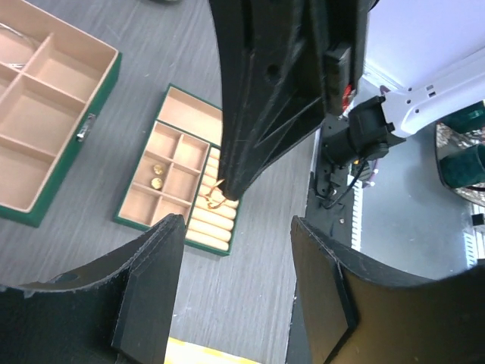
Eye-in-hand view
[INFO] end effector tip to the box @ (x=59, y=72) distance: 38 centimetres
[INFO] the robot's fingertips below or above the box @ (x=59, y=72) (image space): below
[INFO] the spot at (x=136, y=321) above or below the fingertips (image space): below
